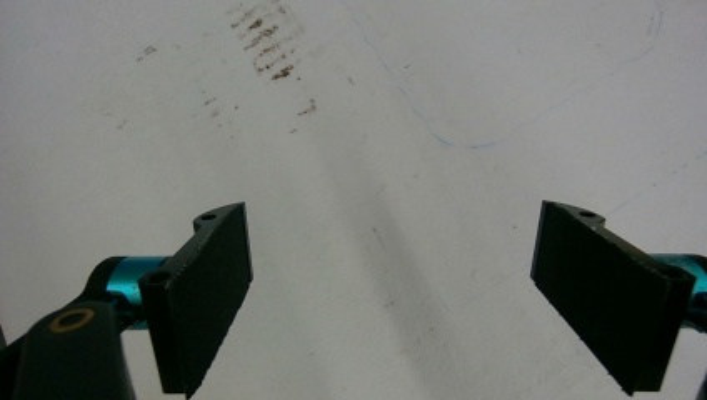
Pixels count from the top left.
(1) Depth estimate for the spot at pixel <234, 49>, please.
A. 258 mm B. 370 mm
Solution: A
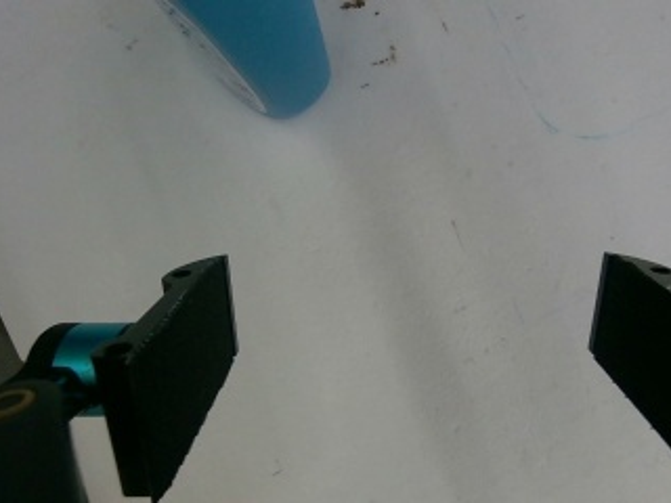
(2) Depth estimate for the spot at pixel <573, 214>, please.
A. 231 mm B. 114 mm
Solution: A
